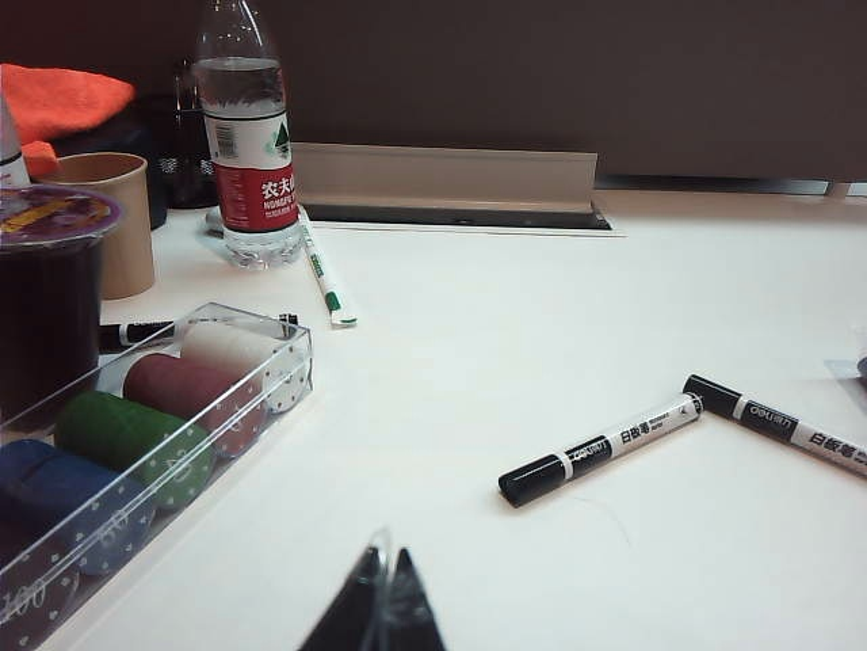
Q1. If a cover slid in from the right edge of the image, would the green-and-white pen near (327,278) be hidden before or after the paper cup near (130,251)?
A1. Before

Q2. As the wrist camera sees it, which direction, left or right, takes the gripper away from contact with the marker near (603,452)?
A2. Left

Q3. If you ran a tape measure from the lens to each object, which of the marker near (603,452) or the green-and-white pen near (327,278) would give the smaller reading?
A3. The marker

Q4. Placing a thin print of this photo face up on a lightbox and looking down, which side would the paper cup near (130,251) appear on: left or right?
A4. Left

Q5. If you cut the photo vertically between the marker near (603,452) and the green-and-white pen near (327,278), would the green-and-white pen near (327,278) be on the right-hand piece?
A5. No

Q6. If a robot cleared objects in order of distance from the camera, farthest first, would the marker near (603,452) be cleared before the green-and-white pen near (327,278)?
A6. No

